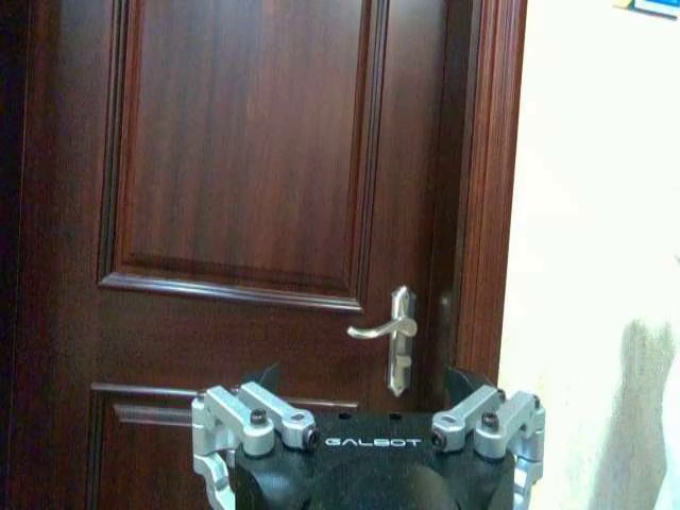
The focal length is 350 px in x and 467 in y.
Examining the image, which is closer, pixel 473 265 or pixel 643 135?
pixel 473 265

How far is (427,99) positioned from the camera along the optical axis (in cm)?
60.7

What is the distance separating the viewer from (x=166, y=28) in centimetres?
55.3

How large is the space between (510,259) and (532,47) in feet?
0.813

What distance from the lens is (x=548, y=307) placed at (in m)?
0.539

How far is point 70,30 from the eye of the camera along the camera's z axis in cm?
53.2

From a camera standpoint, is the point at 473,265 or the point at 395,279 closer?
the point at 473,265

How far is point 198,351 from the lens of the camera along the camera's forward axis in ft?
1.846

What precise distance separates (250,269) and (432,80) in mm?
399

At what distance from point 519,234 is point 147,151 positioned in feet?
1.945

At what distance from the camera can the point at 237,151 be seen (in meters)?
0.570

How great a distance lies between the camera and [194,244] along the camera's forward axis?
56.3 centimetres

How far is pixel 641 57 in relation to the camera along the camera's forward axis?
0.555 meters

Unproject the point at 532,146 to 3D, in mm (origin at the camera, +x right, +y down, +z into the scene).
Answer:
(288, -129, 533)

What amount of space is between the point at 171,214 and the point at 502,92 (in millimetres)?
529

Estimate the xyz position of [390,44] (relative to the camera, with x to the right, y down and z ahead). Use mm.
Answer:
(77, -277, 598)

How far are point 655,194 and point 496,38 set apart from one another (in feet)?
1.075

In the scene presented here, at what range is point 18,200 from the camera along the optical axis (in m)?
0.514

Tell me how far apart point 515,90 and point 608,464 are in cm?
46.8

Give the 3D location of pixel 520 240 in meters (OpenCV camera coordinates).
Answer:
(0.268, -0.020, 0.532)

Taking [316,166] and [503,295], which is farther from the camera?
[316,166]
